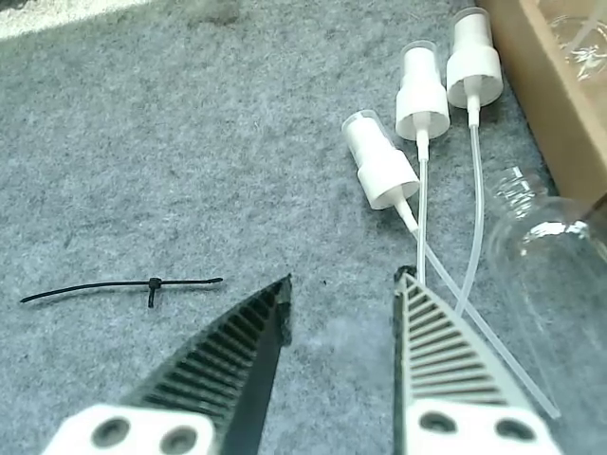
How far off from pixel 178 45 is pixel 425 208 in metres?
0.174

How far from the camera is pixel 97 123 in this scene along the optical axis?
0.816ft

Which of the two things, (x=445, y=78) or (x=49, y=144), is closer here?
(x=445, y=78)

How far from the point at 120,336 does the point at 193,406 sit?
140 millimetres

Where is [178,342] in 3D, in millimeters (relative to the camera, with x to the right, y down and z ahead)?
(-57, 53, 197)

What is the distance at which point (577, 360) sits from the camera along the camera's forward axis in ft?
0.518

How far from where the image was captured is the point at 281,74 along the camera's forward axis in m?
0.228

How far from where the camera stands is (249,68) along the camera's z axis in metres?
0.234

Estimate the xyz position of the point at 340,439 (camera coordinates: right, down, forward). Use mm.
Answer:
(15, 84, 169)

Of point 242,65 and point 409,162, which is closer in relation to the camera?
point 409,162

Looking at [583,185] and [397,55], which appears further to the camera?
[397,55]

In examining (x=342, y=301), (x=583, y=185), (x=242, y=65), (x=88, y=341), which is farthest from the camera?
(x=242, y=65)

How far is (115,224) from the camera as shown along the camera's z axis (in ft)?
0.738

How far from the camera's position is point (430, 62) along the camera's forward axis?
19.2 cm

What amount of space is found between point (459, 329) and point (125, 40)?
258 millimetres

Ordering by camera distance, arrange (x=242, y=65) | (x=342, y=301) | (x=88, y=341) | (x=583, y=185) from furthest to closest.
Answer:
(x=242, y=65) > (x=88, y=341) > (x=342, y=301) > (x=583, y=185)

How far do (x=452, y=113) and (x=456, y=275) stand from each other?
0.076 meters

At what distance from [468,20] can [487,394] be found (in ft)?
0.567

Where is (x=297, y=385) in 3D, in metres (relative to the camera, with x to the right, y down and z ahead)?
(-0.002, 0.066, 0.179)

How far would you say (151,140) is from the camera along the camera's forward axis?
235mm

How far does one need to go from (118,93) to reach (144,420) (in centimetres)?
22.4

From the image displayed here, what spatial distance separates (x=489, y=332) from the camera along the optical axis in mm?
168

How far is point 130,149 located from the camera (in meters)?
0.237
